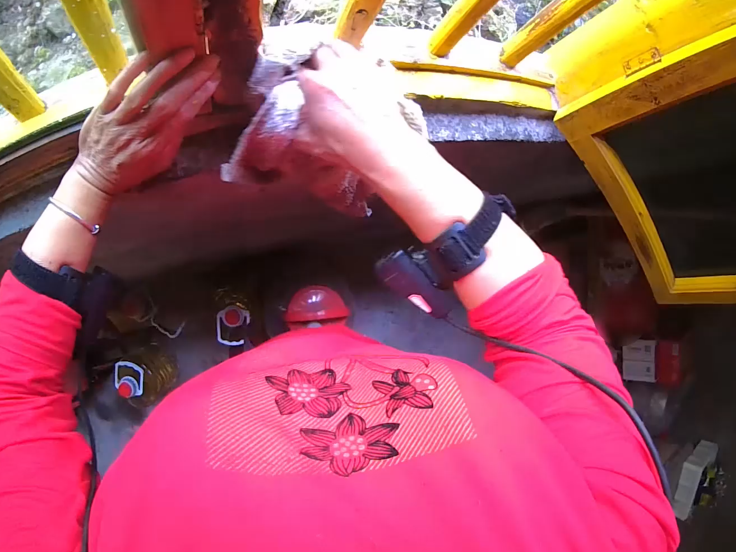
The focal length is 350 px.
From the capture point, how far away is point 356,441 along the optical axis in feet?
0.55

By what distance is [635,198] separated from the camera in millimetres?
389

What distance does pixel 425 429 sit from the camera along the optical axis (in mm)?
164

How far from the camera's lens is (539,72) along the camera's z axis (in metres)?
0.39

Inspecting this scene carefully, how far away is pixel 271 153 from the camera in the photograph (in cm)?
25.6

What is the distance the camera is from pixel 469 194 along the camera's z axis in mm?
244

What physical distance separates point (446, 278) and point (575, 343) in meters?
0.11

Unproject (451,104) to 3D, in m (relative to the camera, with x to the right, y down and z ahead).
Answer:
(0.099, -0.199, 0.358)

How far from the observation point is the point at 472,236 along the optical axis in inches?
9.39

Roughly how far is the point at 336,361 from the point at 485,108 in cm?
35.2

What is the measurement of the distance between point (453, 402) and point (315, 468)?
3.14 inches

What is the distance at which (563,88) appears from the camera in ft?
1.28

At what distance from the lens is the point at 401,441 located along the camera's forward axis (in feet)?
0.53

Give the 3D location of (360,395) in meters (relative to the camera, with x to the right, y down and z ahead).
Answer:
(-0.004, 0.071, 0.195)

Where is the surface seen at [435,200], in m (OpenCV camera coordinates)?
(0.048, -0.053, 0.238)
